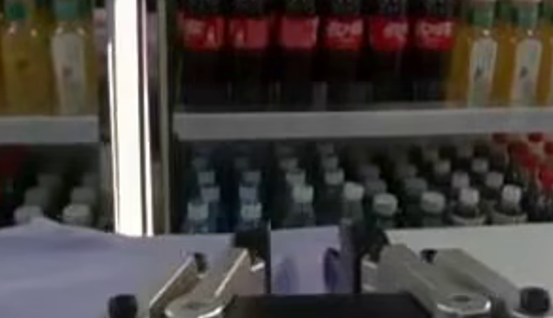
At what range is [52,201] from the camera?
1.013 metres

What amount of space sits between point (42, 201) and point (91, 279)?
69.4 cm

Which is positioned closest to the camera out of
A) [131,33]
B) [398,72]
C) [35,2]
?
[131,33]

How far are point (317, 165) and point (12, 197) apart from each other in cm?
51.1

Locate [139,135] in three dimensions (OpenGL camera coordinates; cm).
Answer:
(-17.9, 3.2, -81.7)

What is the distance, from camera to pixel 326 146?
1184 millimetres

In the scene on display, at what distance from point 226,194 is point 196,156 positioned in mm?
121

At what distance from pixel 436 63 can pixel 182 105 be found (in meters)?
0.401

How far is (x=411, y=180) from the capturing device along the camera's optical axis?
1.090 meters

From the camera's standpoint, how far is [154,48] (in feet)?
2.661

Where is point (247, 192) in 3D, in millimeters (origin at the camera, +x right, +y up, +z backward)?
(-49, -53, -1046)

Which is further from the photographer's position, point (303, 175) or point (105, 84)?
point (303, 175)

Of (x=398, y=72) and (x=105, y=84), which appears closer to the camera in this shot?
(x=105, y=84)

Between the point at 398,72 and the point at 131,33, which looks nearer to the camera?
the point at 131,33

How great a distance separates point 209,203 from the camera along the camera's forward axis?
3.370 feet

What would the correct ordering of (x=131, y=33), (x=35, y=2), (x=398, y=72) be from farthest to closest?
(x=398, y=72), (x=35, y=2), (x=131, y=33)

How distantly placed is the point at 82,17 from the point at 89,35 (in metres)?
0.027

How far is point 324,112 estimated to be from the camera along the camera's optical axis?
93.9 cm

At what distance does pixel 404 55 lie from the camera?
37.95 inches

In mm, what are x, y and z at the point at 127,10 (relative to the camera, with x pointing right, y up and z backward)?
(-185, 185, -763)

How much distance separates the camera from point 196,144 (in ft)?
3.914

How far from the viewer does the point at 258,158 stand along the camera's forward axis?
3.873ft

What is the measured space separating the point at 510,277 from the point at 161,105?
570 mm
